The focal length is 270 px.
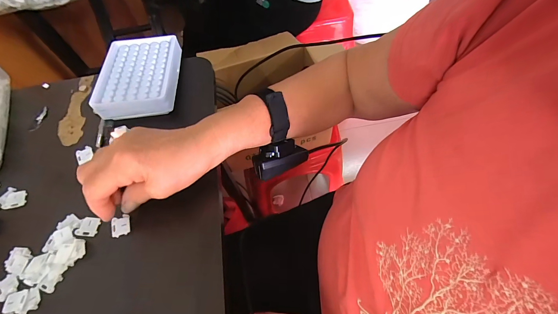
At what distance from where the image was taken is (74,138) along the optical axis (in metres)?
0.363

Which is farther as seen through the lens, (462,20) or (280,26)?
(280,26)

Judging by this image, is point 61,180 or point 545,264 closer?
point 545,264

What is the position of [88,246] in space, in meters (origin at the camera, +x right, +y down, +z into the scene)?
(-0.207, 0.097, 0.289)

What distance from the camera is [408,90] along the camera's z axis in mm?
244

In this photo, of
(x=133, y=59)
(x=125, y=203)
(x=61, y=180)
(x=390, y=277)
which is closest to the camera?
(x=390, y=277)

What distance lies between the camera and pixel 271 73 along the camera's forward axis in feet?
2.292

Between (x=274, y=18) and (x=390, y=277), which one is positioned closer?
(x=390, y=277)

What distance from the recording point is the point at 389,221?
22.1 cm

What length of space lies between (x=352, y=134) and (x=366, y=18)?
87.7 cm

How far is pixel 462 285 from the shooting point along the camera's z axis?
17.5 cm

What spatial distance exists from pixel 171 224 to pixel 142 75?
0.212 metres

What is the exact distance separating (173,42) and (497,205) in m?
0.436

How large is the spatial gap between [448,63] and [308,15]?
71.9 centimetres

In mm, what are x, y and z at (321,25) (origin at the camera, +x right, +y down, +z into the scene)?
(143, -447, 906)

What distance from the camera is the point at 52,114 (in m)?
0.387

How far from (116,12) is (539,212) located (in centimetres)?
140.2

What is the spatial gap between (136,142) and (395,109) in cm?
29.1

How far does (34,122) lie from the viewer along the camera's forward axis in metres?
0.380

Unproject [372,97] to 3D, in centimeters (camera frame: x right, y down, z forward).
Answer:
(11.2, -7.1, 31.8)

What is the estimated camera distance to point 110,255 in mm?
286

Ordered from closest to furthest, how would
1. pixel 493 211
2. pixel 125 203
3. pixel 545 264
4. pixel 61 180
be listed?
pixel 545 264 < pixel 493 211 < pixel 125 203 < pixel 61 180

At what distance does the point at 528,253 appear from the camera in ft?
0.490
